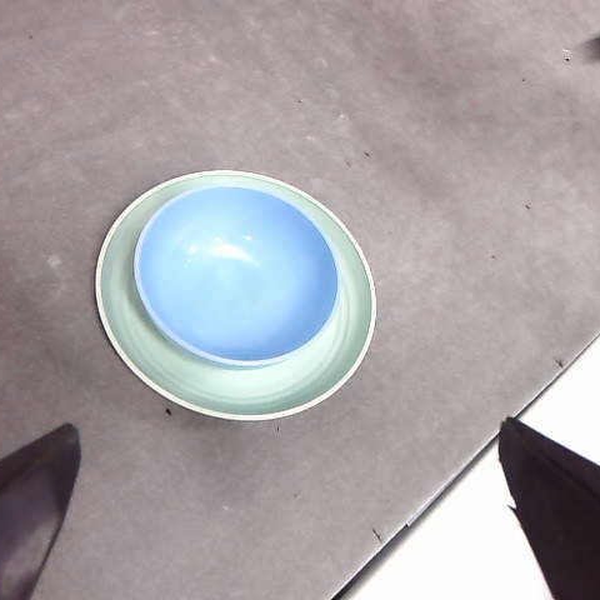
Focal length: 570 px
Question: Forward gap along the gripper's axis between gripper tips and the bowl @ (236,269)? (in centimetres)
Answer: About 31.1 cm, forward only.

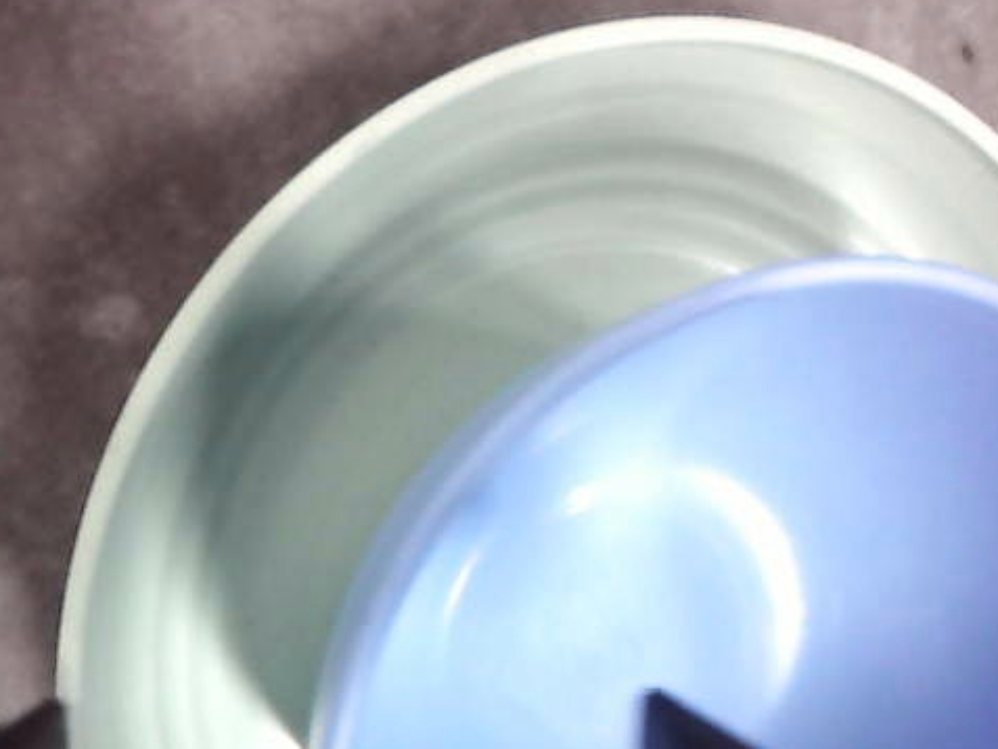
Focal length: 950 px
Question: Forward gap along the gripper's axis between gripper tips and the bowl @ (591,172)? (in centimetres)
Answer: About 5.9 cm, forward only.

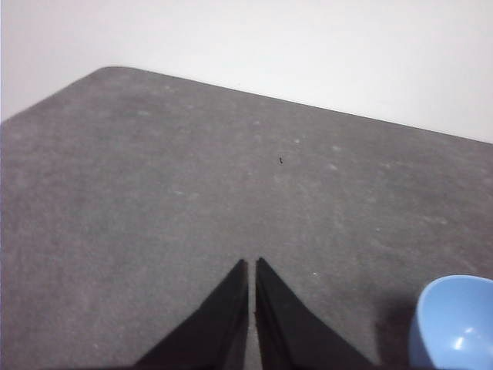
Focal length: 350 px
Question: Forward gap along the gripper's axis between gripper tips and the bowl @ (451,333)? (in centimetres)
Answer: About 10.3 cm, forward only.

